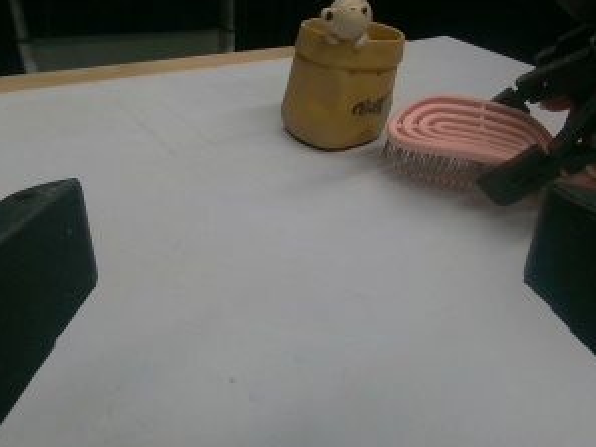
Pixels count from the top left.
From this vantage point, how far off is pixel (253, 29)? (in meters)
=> 2.205 meters.
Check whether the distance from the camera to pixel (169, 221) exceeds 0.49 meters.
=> no
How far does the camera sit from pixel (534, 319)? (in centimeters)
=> 20.4 centimeters.
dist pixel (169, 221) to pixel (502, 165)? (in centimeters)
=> About 19.2 centimeters, straight-line.
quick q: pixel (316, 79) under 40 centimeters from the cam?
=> yes
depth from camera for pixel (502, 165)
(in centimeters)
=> Approximately 25.4 centimeters.
